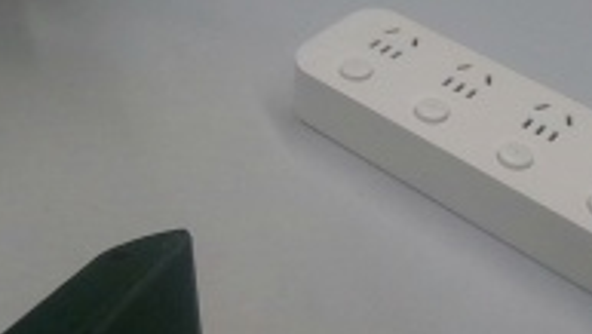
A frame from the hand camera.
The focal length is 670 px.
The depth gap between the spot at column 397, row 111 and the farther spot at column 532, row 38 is 3.6 inches.
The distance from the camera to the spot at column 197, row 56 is 14.3 inches.
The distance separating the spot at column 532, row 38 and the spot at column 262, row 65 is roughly 6.1 inches.
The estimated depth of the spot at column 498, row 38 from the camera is 14.8 inches.
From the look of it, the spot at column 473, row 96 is 11.4 inches from the camera.
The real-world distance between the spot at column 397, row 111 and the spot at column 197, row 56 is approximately 5.0 inches.
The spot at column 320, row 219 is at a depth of 11.2 inches.
